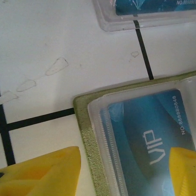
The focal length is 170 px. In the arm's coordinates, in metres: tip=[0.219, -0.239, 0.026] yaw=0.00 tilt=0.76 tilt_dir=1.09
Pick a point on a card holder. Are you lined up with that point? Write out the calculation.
Card holder: pixel (81, 131)
Where the gripper would land, going straight down: (118, 153)
Error right in the picture ~ -0.021 m
Error up in the picture ~ 0.013 m
Picture right, in the arm's axes = (cos(yaw), sin(yaw)) = (cos(0.00), sin(0.00)) = (1.000, 0.000)
Picture up, in the arm's axes = (-sin(yaw), cos(yaw)) = (0.000, 1.000)
Move = error right * picture right + error up * picture up = -0.021 * (1.000, 0.000) + 0.013 * (0.000, 1.000) = (-0.021, 0.013) m
New position = tip + move = (0.219, -0.239) + (-0.021, 0.013) = (0.198, -0.226) m
Length of the move = sqrt((-0.021)**2 + 0.013**2) = 0.025 m
Lined up (within 0.02 m)? 0.025 >= 0.02, so no
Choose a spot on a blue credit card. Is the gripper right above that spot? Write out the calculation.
Blue credit card: pixel (148, 135)
Where the gripper would land, going straight down: (118, 153)
Error right in the picture ~ 0.020 m
Error up in the picture ~ 0.010 m
Picture right, in the arm's axes = (cos(yaw), sin(yaw)) = (cos(0.00), sin(0.00)) = (1.000, 0.000)
Picture up, in the arm's axes = (-sin(yaw), cos(yaw)) = (0.000, 1.000)
Move = error right * picture right + error up * picture up = 0.020 * (1.000, 0.000) + 0.010 * (0.000, 1.000) = (0.020, 0.010) m
New position = tip + move = (0.219, -0.239) + (0.020, 0.010) = (0.239, -0.229) m
Length of the move = sqrt(0.020**2 + 0.010**2) = 0.022 m
Lined up (within 0.02 m)? 0.022 >= 0.02, so no
